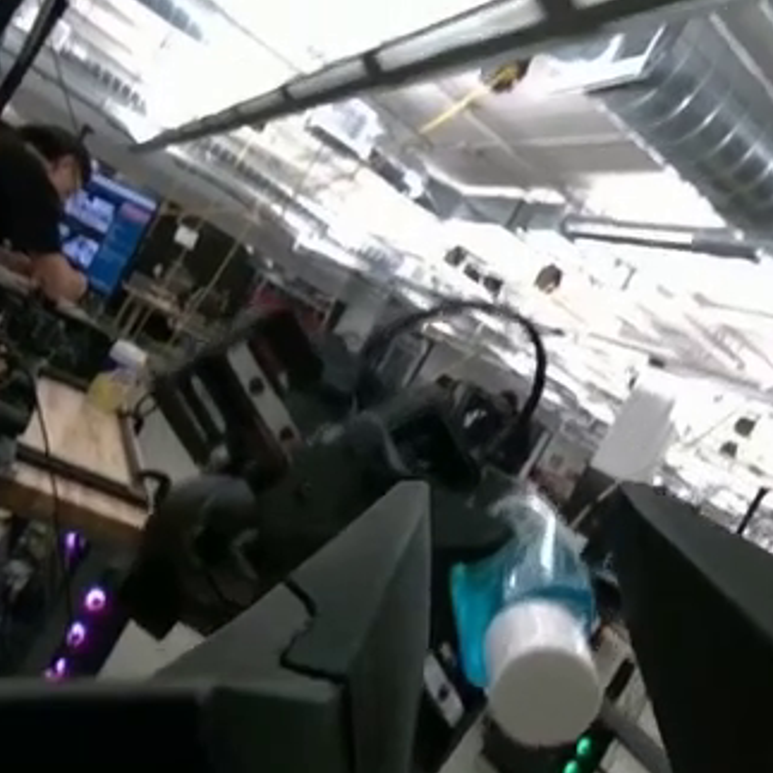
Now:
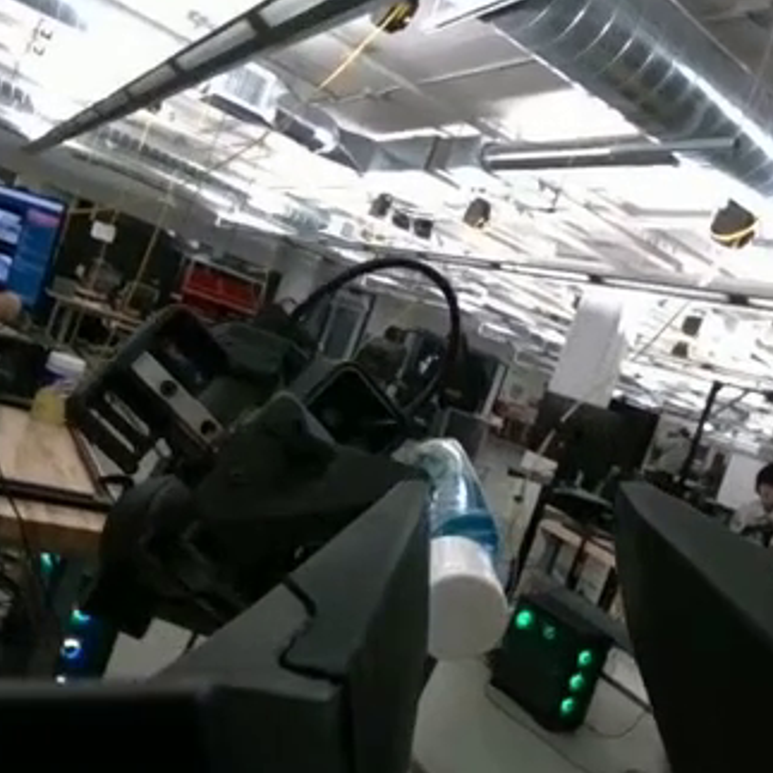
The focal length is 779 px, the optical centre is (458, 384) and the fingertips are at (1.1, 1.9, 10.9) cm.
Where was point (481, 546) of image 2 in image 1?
[575, 622]
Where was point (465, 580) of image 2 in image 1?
[558, 657]
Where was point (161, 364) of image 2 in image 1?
[255, 360]
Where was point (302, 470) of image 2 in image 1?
[372, 497]
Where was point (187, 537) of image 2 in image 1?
[238, 544]
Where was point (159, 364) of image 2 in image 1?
[253, 359]
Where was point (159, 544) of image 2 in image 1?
[205, 546]
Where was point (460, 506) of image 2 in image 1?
[547, 572]
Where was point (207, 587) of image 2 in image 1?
[245, 599]
